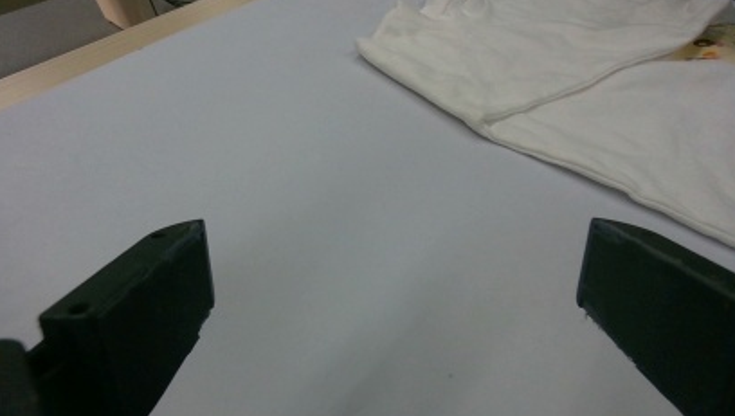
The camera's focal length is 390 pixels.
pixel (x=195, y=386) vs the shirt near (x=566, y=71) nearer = pixel (x=195, y=386)
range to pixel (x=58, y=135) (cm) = 27
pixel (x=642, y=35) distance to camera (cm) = 32
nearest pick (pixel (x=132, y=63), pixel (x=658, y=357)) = pixel (x=658, y=357)
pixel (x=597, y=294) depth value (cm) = 9
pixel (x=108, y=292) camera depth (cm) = 6
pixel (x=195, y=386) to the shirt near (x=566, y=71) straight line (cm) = 31
